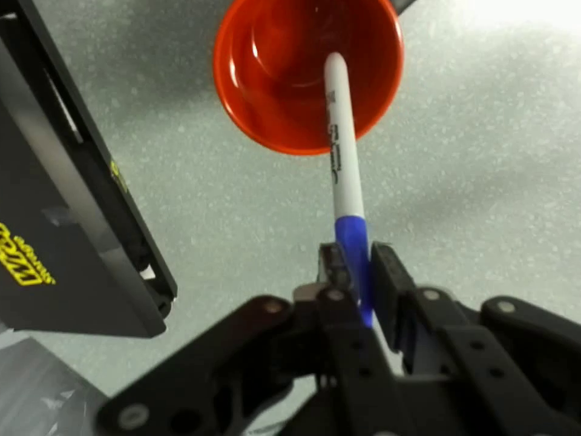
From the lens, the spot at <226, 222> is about 36.5 cm away.
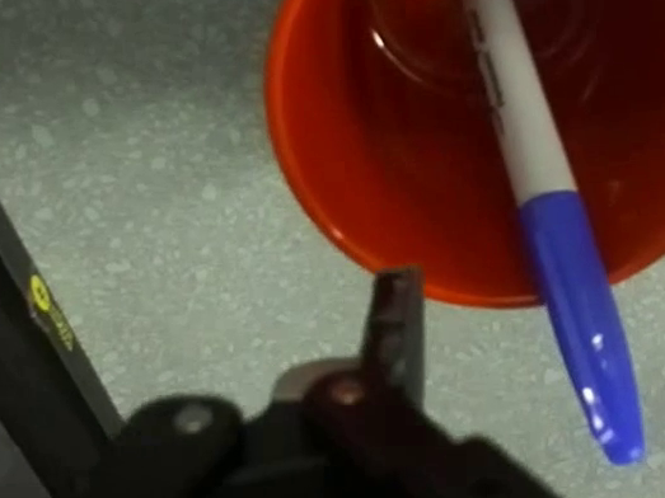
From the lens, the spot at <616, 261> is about 18.2 cm away.
